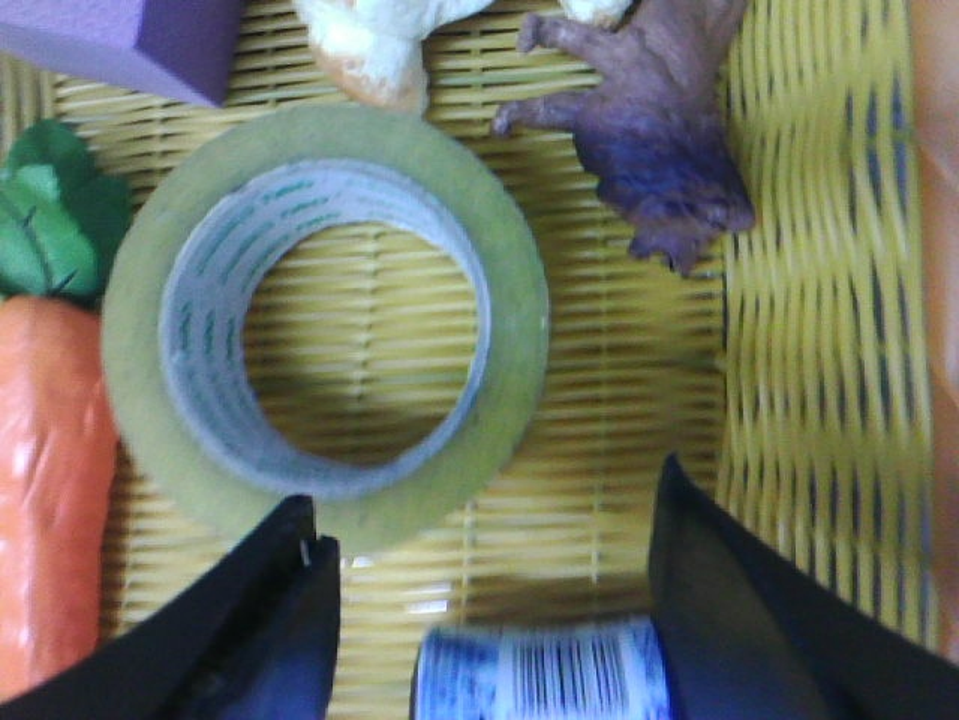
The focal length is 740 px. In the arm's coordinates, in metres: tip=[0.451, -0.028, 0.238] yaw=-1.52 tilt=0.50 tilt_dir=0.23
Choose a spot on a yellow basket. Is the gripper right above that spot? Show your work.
Yellow basket: pixel (773, 366)
Going straight down, the gripper lands at: (528, 495)
Offset right in the picture ≈ 0.069 m
Offset up in the picture ≈ 0.036 m
Picture right, in the arm's axes = (cos(yaw), sin(yaw)) = (cos(-1.52), sin(-1.52)) = (0.051, -0.999)
Picture up, in the arm's axes = (-sin(yaw), cos(yaw)) = (0.999, 0.051)
Move = offset right * picture right + offset up * picture up = 0.069 * (0.051, -0.999) + 0.036 * (0.999, 0.051) = (0.039, -0.067) m
New position = tip + move = (0.451, -0.028) + (0.039, -0.067) = (0.490, -0.095) m
Distance to move = sqrt(0.039^2 + (-0.067)^2) = 0.078 m
Lined up (within 0.02 m)? 0.078 >= 0.02, so no
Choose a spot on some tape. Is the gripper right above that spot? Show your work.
Tape: pixel (301, 171)
Going straight down, the gripper lands at: (528, 495)
Offset right in the picture ≈ -0.053 m
Offset up in the picture ≈ 0.086 m
Picture right, in the arm's axes = (cos(yaw), sin(yaw)) = (cos(-1.52), sin(-1.52)) = (0.051, -0.999)
Picture up, in the arm's axes = (-sin(yaw), cos(yaw)) = (0.999, 0.051)
Move = offset right * picture right + offset up * picture up = -0.053 * (0.051, -0.999) + 0.086 * (0.999, 0.051) = (0.083, 0.057) m
New position = tip + move = (0.451, -0.028) + (0.083, 0.057) = (0.534, 0.029) m
Distance to move = sqrt(0.083^2 + 0.057^2) = 0.101 m
Lined up (within 0.02 m)? 0.101 >= 0.02, so no
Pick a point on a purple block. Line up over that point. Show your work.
Purple block: pixel (168, 48)
Going straight down, the gripper lands at: (528, 495)
Offset right in the picture ≈ -0.091 m
Offset up in the picture ≈ 0.123 m
Picture right, in the arm's axes = (cos(yaw), sin(yaw)) = (cos(-1.52), sin(-1.52)) = (0.051, -0.999)
Picture up, in the arm's axes = (-sin(yaw), cos(yaw)) = (0.999, 0.051)
Move = offset right * picture right + offset up * picture up = -0.091 * (0.051, -0.999) + 0.123 * (0.999, 0.051) = (0.118, 0.097) m
New position = tip + move = (0.451, -0.028) + (0.118, 0.097) = (0.569, 0.069) m
Distance to move = sqrt(0.118^2 + 0.097^2) = 0.153 m
Already lined up (within 0.02 m)? 0.153 >= 0.02, so no
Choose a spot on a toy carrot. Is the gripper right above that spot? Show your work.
Toy carrot: pixel (65, 213)
Going straight down, the gripper lands at: (528, 495)
Offset right in the picture ≈ -0.122 m
Offset up in the picture ≈ 0.080 m
Picture right, in the arm's axes = (cos(yaw), sin(yaw)) = (cos(-1.52), sin(-1.52)) = (0.051, -0.999)
Picture up, in the arm's axes = (-sin(yaw), cos(yaw)) = (0.999, 0.051)
Move = offset right * picture right + offset up * picture up = -0.122 * (0.051, -0.999) + 0.080 * (0.999, 0.051) = (0.074, 0.126) m
New position = tip + move = (0.451, -0.028) + (0.074, 0.126) = (0.525, 0.098) m
Distance to move = sqrt(0.074^2 + 0.126^2) = 0.146 m
Lined up (within 0.02 m)? 0.146 >= 0.02, so no
